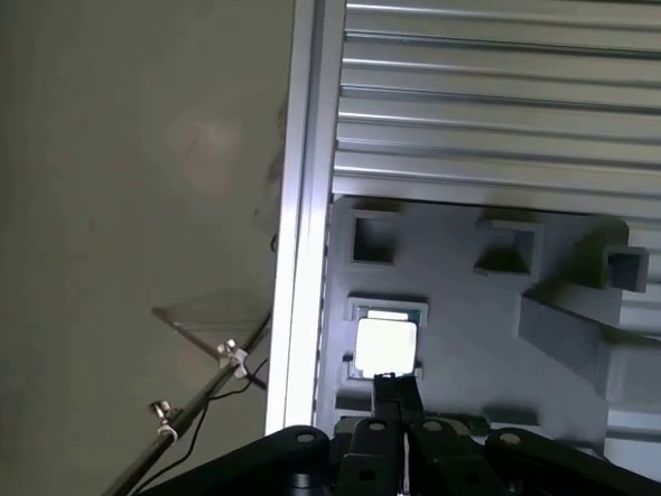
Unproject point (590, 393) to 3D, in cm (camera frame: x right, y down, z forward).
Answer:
(19.0, 10.6, 31.4)

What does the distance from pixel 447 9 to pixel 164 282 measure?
98.8 cm

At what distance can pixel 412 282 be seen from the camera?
0.316 meters

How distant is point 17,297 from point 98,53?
25.92 inches

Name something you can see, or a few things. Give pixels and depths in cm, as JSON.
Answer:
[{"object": "table edge rail", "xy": [300, 207], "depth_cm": 32.6}, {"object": "grey holder block", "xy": [484, 319], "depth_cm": 31.4}, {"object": "cpu", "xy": [384, 345], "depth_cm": 30.5}]

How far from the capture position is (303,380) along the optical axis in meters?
0.331

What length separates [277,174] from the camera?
1101 millimetres

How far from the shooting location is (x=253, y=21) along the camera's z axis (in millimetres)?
1092

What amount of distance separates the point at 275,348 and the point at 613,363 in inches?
8.65

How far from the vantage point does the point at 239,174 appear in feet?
3.631

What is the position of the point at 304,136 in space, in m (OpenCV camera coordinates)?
(-0.019, -0.081, 0.322)

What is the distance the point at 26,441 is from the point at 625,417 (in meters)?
1.377

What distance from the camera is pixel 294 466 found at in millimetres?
95

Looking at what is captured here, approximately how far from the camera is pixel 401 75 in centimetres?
31.7

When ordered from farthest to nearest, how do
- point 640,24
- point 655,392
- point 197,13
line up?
1. point 197,13
2. point 640,24
3. point 655,392

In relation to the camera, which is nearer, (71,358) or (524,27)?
(524,27)

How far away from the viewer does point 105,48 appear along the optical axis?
44.01 inches

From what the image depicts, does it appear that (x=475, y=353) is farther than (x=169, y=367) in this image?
No
